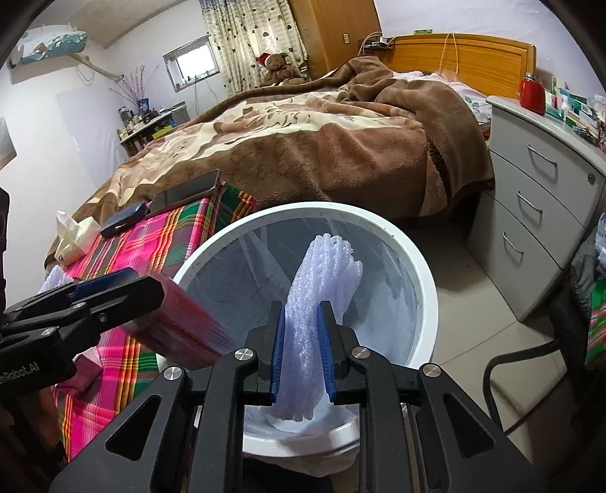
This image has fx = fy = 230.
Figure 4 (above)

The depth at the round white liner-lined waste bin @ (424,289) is 149 millimetres.
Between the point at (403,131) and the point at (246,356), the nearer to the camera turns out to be the point at (246,356).
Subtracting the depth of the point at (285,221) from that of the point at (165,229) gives 58 millimetres.
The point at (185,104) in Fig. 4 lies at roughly 2018 millimetres from the camera.
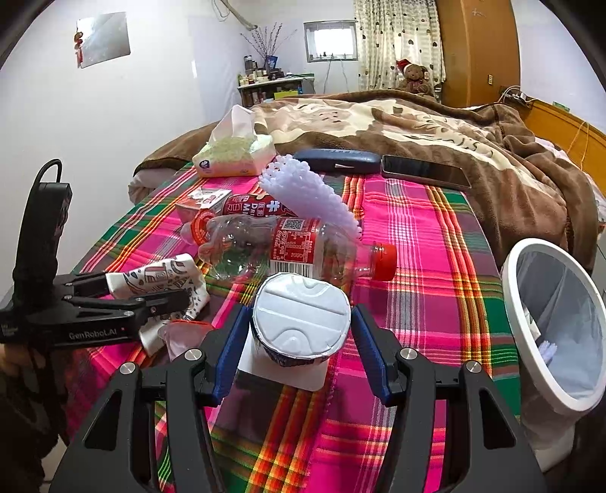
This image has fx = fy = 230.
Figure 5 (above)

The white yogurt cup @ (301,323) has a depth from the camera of 102 millimetres.
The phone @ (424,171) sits 325 millimetres from the camera.
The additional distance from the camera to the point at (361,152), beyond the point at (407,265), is 149 millimetres.
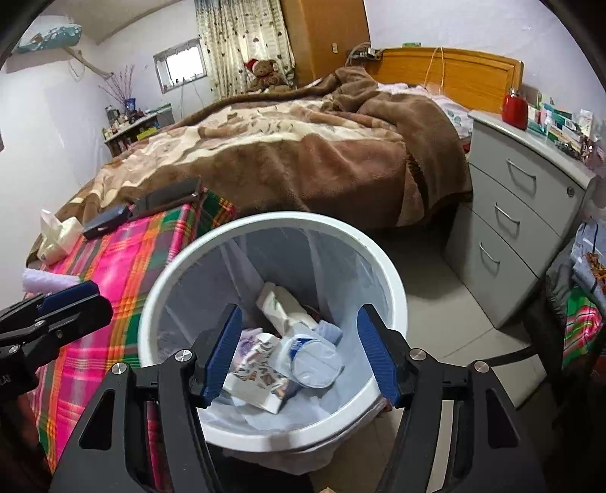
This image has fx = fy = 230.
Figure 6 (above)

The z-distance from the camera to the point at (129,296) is 221 millimetres.
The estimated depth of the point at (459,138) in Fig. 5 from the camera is 600 millimetres.
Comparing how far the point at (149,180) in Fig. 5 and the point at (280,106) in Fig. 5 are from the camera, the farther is the point at (280,106) in Fig. 5.
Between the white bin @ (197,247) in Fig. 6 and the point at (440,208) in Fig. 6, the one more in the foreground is the white bin @ (197,247) in Fig. 6.
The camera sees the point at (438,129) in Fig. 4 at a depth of 449 millimetres.
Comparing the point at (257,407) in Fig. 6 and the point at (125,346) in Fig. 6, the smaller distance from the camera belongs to the point at (125,346) in Fig. 6.
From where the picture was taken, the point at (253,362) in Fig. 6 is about 235 millimetres away.
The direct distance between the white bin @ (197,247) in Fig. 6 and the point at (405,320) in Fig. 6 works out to 219 millimetres.
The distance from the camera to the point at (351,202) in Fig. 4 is 548 millimetres.
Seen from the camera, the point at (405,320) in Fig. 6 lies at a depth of 151 millimetres.
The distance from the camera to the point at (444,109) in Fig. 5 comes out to 1019 millimetres.
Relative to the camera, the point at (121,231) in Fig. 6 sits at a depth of 337 millimetres.
